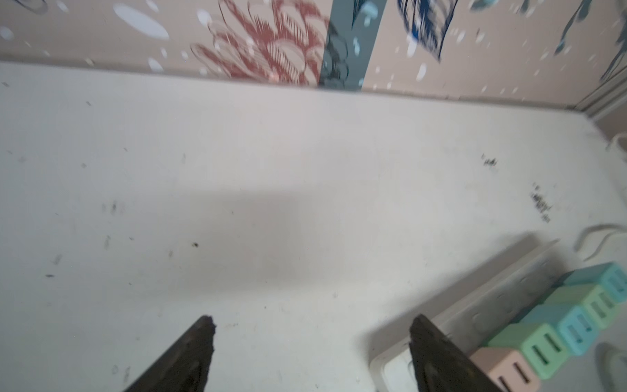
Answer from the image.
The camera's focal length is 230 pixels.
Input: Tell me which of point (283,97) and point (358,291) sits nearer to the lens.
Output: The nearer one is point (358,291).
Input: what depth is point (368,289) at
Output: 25.9 centimeters, roughly.
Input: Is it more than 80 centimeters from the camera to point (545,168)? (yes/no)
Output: no
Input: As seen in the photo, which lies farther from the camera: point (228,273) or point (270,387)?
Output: Point (228,273) is the farther one.
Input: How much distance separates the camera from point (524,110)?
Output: It's 49.6 centimeters away.
